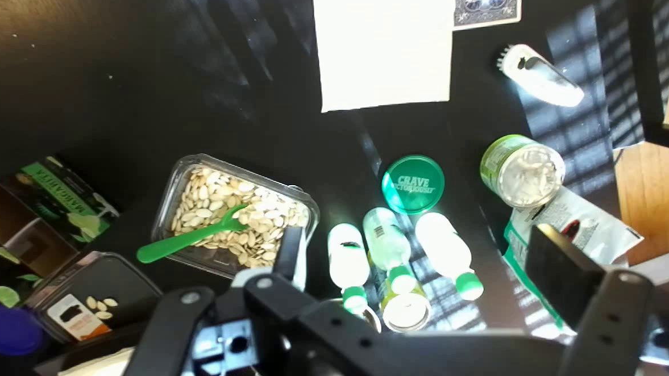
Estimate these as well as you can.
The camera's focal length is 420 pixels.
Looking at this photo, what's the depth of the spot at pixel (166, 284)? Use cm. Format: JSON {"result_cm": 61.7}
What is the range offset of the spot at pixel (490, 153) behind the spot at pixel (1, 258)? Use cm. Format: JSON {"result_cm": 10.0}
Please report the distance between the lens and the spot at pixel (453, 214). Use cm. Format: JSON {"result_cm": 61.0}
Nearer to camera: the spot at pixel (236, 301), or the spot at pixel (518, 143)? Format: JSON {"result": "spot at pixel (236, 301)"}
how about the spot at pixel (84, 168), is it farther than 110 centimeters from the camera
Format: JSON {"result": false}
What's the spatial distance between the spot at pixel (453, 214) and the spot at pixel (518, 143)? Use cm. Format: JSON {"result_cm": 13.9}
I'd like to know the distance between the spot at pixel (84, 168) and the spot at pixel (490, 153). Use cm. Format: JSON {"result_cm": 54.1}
